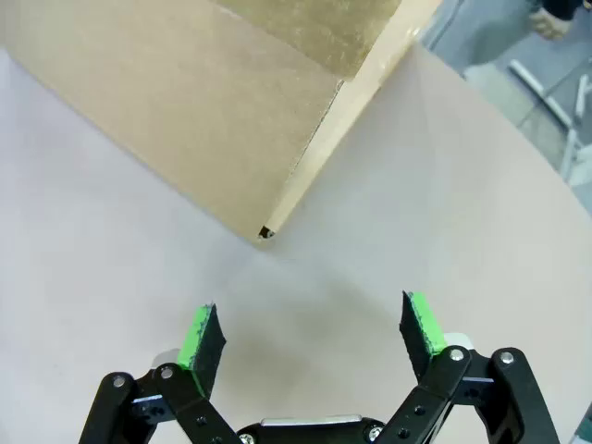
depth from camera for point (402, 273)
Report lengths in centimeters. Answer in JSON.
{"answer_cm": 26.0}
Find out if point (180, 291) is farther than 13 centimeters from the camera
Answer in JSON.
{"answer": true}
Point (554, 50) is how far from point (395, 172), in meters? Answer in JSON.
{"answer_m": 1.986}
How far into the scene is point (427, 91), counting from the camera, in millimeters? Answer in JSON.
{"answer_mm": 283}
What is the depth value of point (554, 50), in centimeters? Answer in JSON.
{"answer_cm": 130.0}
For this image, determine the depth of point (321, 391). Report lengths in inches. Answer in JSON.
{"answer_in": 9.6}
